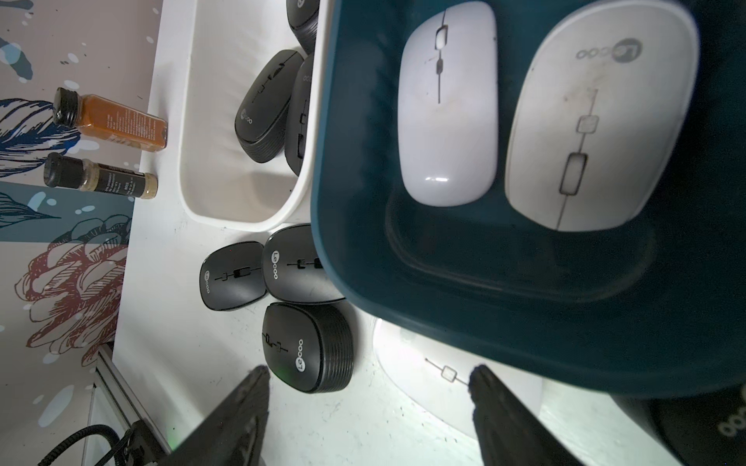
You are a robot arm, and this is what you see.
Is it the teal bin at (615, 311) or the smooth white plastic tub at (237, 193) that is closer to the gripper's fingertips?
the teal bin
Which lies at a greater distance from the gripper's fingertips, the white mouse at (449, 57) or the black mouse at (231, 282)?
the black mouse
